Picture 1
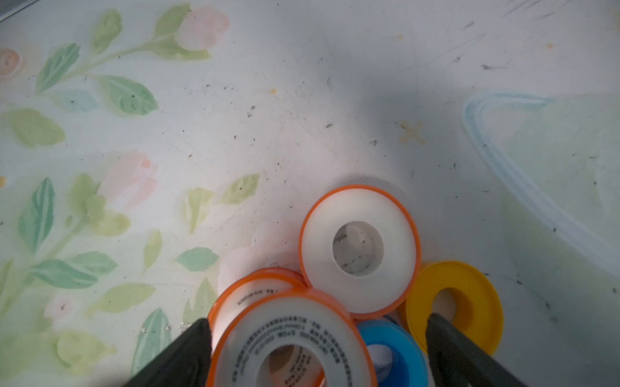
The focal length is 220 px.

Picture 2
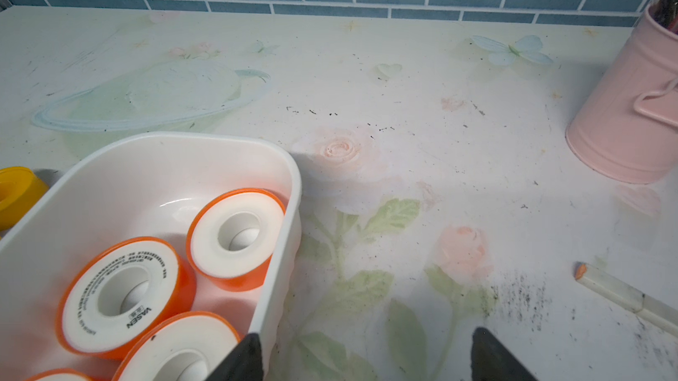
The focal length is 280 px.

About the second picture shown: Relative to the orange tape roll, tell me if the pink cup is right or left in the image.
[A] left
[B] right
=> B
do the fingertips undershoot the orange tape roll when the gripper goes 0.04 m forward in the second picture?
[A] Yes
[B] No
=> A
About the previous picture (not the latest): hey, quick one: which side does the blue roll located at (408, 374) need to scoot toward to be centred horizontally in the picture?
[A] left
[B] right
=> A
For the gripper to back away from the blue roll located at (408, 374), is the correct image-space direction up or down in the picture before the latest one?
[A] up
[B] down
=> A
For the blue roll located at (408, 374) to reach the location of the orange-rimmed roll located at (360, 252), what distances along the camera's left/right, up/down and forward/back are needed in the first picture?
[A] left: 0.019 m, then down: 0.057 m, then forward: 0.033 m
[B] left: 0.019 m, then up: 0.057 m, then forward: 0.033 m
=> B
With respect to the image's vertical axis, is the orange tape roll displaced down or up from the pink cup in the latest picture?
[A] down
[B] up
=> A
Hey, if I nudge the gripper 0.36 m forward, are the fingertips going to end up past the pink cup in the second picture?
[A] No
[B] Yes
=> B
